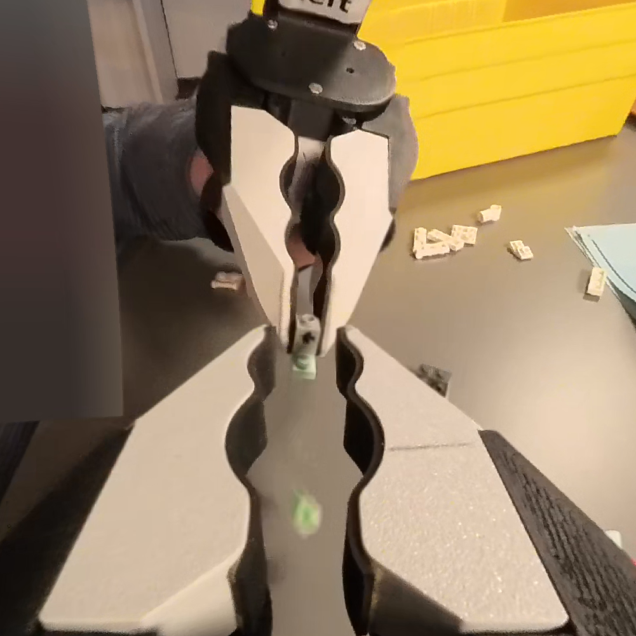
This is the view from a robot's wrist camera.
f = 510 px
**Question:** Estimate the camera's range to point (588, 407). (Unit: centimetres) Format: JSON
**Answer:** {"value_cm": 23.6}

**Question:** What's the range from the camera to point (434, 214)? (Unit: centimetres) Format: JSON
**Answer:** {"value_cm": 38.1}

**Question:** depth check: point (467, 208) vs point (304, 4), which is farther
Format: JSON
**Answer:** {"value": "point (467, 208)"}

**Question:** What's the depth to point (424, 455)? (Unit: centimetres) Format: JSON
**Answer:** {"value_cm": 8.8}

